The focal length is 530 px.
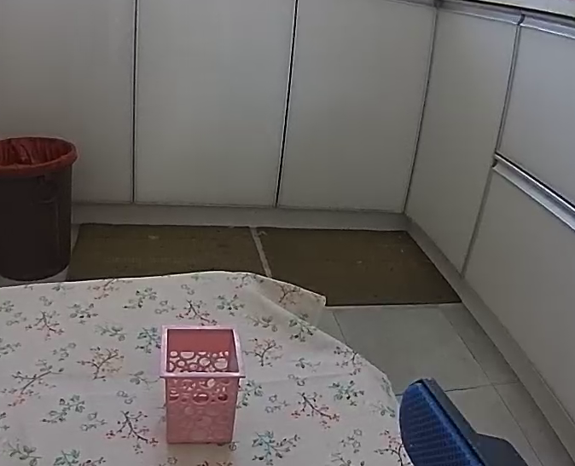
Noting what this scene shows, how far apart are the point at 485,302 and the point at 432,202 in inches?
14.12

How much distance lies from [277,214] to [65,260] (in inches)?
24.43

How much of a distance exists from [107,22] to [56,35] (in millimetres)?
133

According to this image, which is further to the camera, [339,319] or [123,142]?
[123,142]

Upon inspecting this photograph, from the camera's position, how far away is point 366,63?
4.475ft

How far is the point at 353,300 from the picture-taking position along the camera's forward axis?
1.283 m

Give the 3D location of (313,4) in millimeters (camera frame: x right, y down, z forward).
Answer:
(84, -584, 1268)

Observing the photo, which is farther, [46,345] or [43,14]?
[43,14]

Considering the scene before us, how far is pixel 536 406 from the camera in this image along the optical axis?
3.265 ft

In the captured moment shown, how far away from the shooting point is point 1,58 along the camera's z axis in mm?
1149

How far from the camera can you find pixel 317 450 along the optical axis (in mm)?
520

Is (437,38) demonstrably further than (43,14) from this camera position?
Yes

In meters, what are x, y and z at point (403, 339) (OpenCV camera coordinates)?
(0.269, 0.237, 1.161)

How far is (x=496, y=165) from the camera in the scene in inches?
44.26

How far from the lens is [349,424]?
1.830 ft

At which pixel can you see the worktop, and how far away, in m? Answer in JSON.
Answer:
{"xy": [37, 356], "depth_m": 0.575}

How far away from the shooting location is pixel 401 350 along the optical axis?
44.34 inches

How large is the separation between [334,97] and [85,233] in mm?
783
